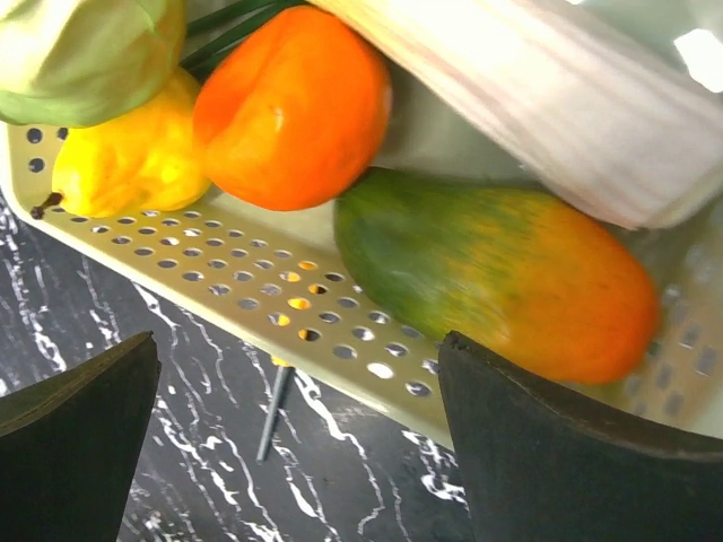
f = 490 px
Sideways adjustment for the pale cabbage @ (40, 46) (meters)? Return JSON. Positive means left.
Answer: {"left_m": 0.072}
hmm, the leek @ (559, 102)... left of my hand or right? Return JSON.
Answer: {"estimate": "right"}
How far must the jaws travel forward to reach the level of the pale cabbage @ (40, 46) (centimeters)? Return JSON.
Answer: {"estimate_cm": 5.8}
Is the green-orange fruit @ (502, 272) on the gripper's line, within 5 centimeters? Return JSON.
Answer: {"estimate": false}
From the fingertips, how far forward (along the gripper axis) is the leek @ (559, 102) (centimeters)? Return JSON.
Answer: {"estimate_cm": 4.0}
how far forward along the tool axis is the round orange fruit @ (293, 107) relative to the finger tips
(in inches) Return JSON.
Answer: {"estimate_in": 2.4}
